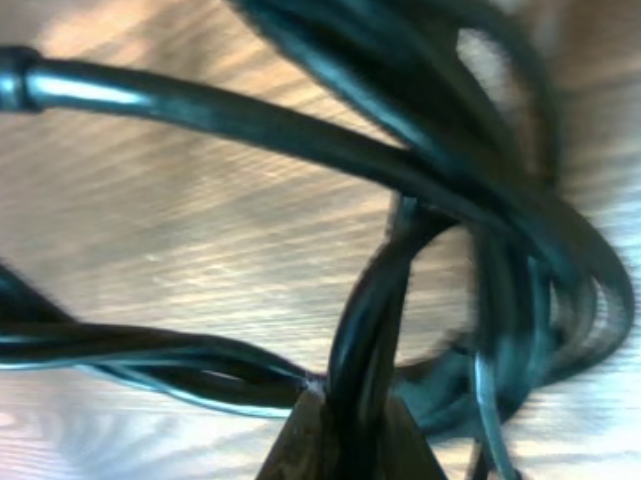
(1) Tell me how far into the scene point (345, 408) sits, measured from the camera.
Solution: 3.4 inches
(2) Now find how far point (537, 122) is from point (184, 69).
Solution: 4.0 inches
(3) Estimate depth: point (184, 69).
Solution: 6.6 inches
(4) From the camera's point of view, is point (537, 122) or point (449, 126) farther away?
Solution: point (537, 122)
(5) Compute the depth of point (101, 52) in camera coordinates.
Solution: 7.2 inches
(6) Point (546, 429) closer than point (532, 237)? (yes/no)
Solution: no
